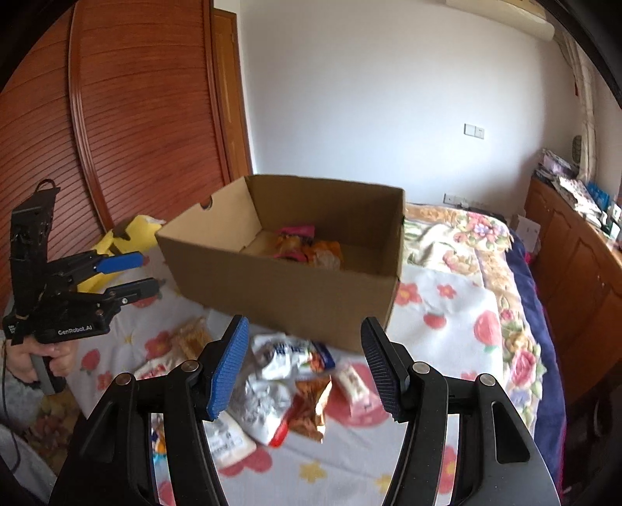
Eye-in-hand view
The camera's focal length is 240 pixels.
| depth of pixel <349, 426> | 19.0 cm |
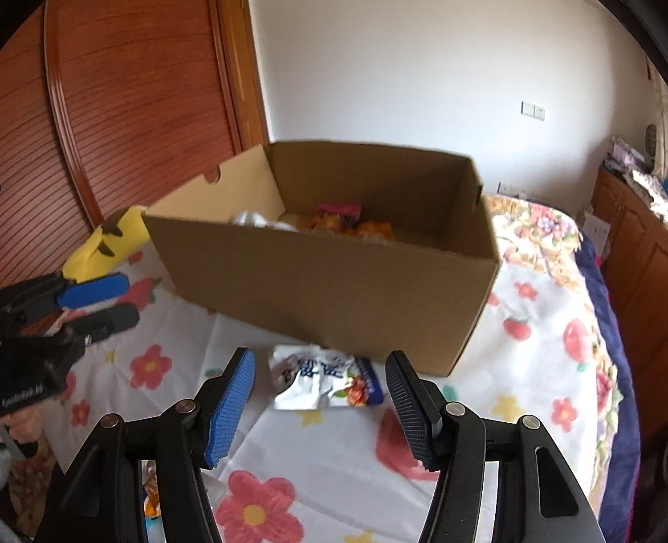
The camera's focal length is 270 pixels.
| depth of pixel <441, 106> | 142.5 cm |
